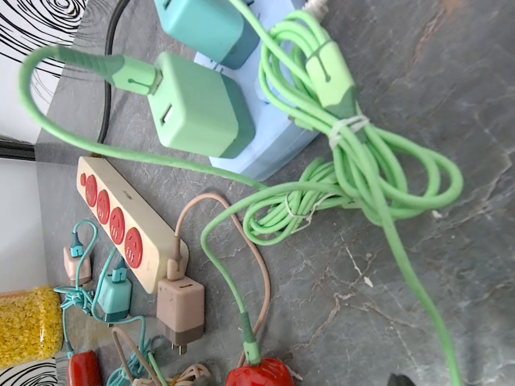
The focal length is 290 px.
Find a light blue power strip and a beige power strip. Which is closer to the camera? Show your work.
Light blue power strip: at (280, 139), depth ≈ 16.4 cm
Beige power strip: at (135, 228), depth ≈ 28.1 cm
Comparison: 16.4 < 28.1
Closer: light blue power strip
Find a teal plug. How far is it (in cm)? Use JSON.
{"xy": [202, 20], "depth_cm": 14.1}
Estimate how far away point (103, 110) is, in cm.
40.9
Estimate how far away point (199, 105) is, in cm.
14.2
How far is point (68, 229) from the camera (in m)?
0.533
